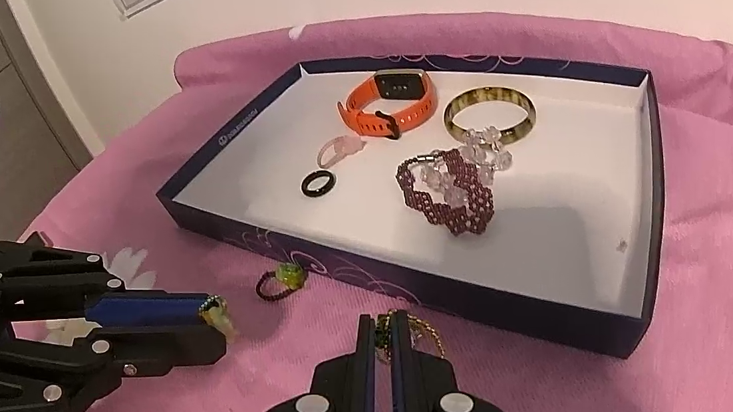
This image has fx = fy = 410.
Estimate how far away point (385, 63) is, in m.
0.312
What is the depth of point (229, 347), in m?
0.191
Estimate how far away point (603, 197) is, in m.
0.192
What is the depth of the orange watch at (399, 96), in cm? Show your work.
Physical span ≈ 6.9 cm
Endpoints: (348, 128), (429, 79)
Apparent span = √((429 - 348)² + (128 - 79)²) = 95 px
Distance from the camera = focal length · physical span / apparent span = 410 · 6.9 / 95 = 29.8 cm
